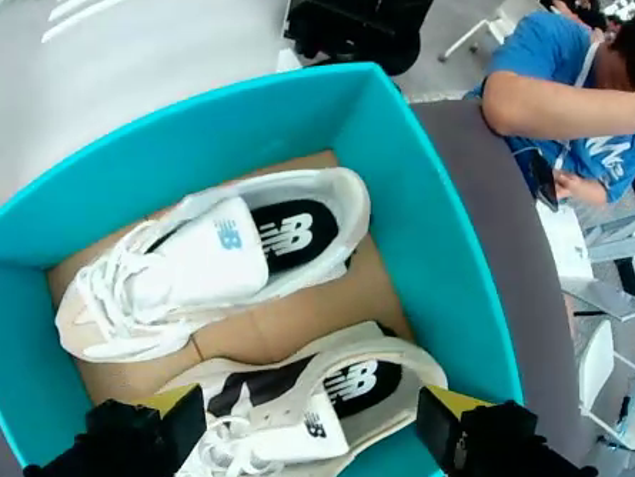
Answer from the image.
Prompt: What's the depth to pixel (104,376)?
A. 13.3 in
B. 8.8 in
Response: B

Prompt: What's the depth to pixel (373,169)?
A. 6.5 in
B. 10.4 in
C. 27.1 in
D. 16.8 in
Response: B

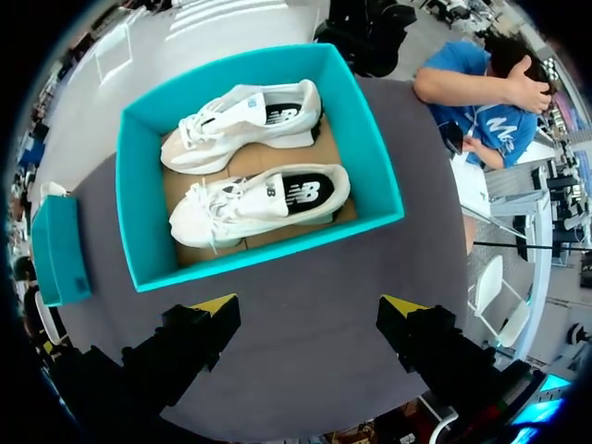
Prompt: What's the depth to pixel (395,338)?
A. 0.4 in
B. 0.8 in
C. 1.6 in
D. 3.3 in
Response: D

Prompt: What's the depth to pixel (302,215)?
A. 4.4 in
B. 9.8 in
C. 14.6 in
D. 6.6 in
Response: B

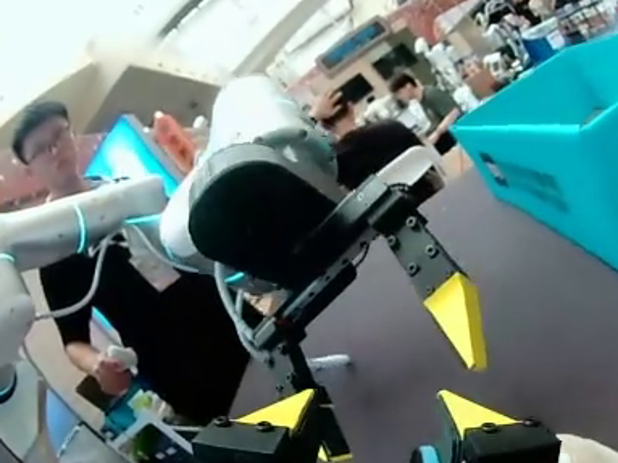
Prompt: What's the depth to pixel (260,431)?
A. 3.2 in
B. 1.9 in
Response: A

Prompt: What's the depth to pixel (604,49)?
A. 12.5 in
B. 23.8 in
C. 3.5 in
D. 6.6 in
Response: A

